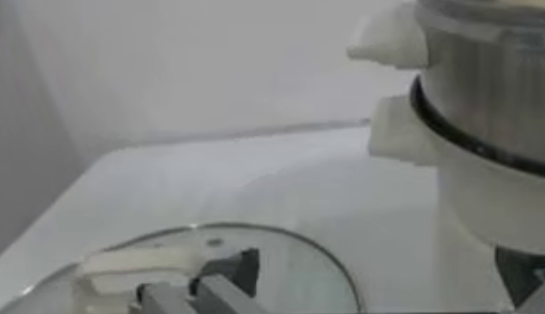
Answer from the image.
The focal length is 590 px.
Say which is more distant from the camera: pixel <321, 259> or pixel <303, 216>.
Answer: pixel <303, 216>
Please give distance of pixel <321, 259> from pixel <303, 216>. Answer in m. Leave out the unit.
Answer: 0.079
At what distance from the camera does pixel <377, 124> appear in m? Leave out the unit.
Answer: 0.370
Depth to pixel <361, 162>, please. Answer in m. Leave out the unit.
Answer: 0.622
